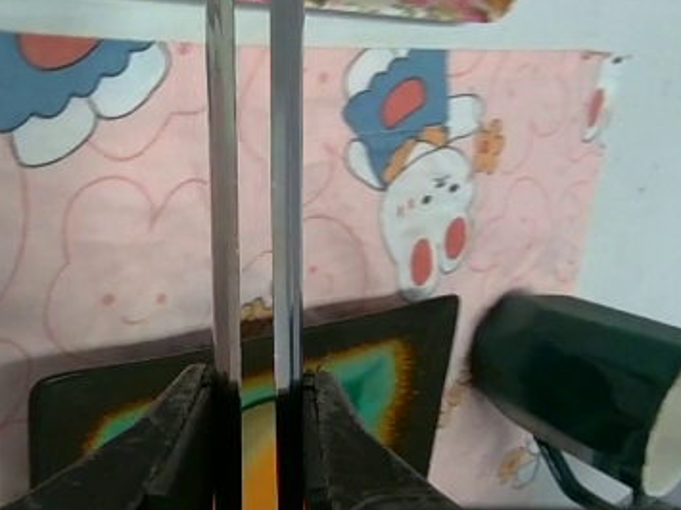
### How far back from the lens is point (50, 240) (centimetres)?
about 23.1cm

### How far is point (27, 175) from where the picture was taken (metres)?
about 0.220m

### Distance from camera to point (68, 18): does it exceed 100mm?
yes

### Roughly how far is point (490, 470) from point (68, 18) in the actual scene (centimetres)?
about 38.3cm

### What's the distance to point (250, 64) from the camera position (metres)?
about 0.265m

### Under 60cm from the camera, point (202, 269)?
yes

